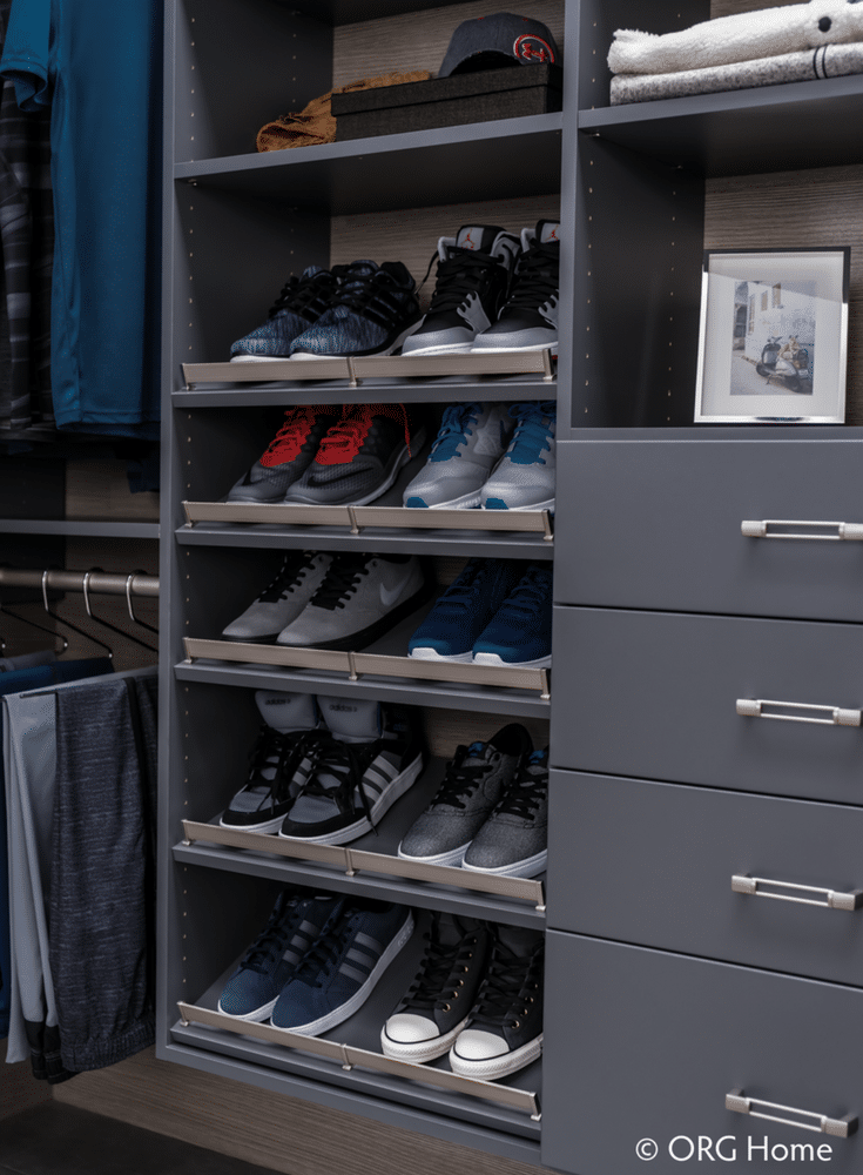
> Depth estimate for the black sneaker @ column 439, row 991, please. Round it. Use a full sentence.
The distance between the camera and the black sneaker @ column 439, row 991 comes out to 2.5 m.
> Are the camera and the gray fabric garment @ column 102, row 872 less than 1.2 m apart? (Y/N)
N.
> How far are the black sneaker @ column 439, row 991 and the sneaker @ column 505, row 1009 from each other? Round it. Use a full sentence.
The 3D distance between the black sneaker @ column 439, row 991 and the sneaker @ column 505, row 1009 comes to 0.1 m.
> Find the depth of the gray and white sneaker @ column 358, row 602. Round it. Use a full sentence.
Looking through the camera, the gray and white sneaker @ column 358, row 602 is about 2.6 m away.
> How far is the dark wooden box @ column 450, row 101 from the gray fabric garment @ column 102, row 872? Round it. Use a full sentence.
From the dark wooden box @ column 450, row 101 to the gray fabric garment @ column 102, row 872 it is 1.3 m.
> need distance the point at column 15, row 364 to the point at column 343, row 666
Round it. Use a full sentence.
The segment joining the point at column 15, row 364 and the point at column 343, row 666 has a length of 0.7 m.
> In this picture, how far from the camera is the sneaker @ column 505, row 1009? Round it. Use a full sentence.
From the lens, the sneaker @ column 505, row 1009 is about 2.4 m away.
